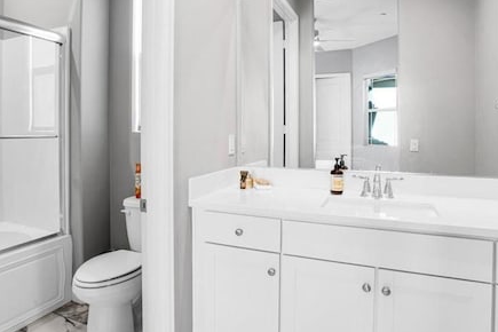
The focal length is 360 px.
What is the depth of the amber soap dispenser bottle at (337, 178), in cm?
181.5
